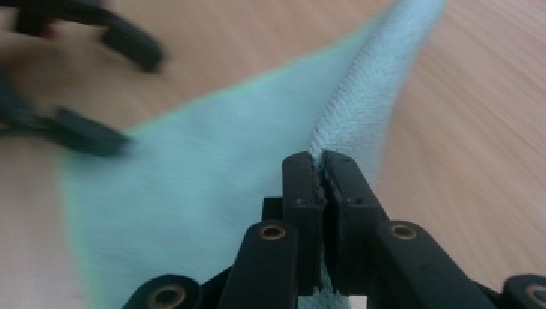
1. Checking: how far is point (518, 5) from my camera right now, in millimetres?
252 mm
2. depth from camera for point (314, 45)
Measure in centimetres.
23.5 cm
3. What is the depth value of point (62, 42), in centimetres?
24.6 cm
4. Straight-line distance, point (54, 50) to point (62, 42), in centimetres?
0.8 cm
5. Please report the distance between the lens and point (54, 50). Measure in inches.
9.6 in
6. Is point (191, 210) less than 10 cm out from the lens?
nope
